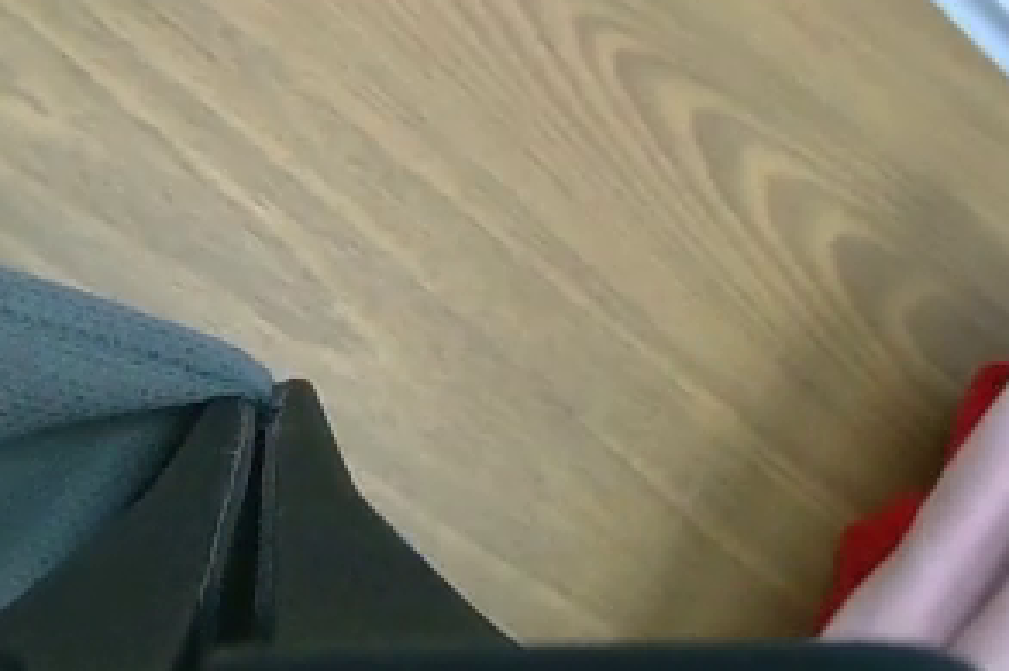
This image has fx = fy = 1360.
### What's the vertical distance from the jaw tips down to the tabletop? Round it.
8 cm

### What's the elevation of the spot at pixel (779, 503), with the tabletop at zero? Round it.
0 cm

